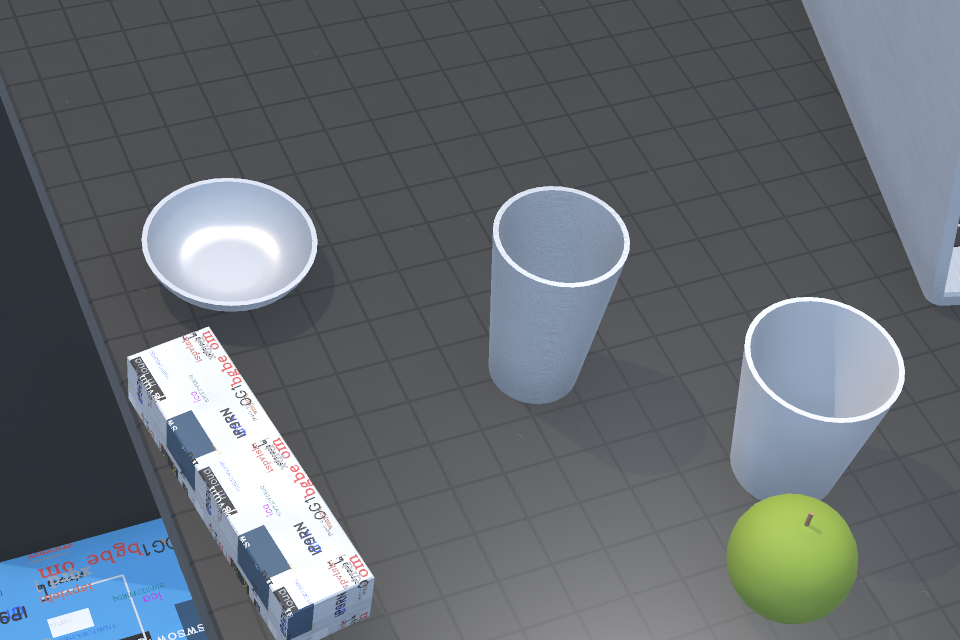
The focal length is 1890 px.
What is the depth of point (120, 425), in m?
1.923
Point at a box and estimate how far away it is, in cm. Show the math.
Position in the image: (249, 489)
Opposite edges: (200, 515), (295, 458)
Size in the image = √((295 - 200)² + (515 - 458)²) = 111 px
True size ≈ 5.8 cm
Depth = focal length · true size / size in the image = 1890 · 5.8 / 111 = 98.8 cm
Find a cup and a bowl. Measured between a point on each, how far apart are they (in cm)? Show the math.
Cup: at (816, 379), depth ≈ 104.9 cm
Bowl: at (229, 244), depth ≈ 111.4 cm
Gap across the image ≈ 34.3 cm
Depth gap = 111.4 - 104.9 = 6.5 cm
Total distance = √(gap across the image² + depth gap²) = √(34.3² + 6.5²) = 34.9 cm
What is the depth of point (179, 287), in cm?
108.1
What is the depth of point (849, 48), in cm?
123.0
